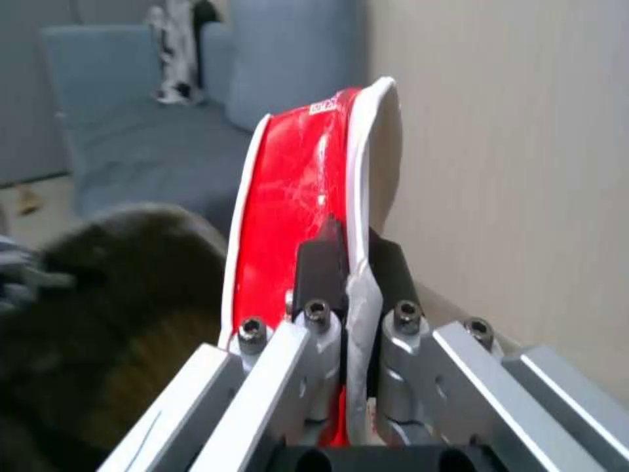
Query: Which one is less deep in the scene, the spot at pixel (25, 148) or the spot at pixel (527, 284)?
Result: the spot at pixel (527, 284)
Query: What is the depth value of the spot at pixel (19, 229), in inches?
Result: 53.2 inches
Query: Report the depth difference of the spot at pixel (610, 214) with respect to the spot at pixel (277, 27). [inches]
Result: -16.6 inches
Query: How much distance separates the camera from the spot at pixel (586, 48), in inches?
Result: 22.2 inches
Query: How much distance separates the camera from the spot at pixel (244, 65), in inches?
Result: 46.5 inches
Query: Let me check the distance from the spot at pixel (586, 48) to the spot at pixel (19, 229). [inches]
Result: 75.7 inches
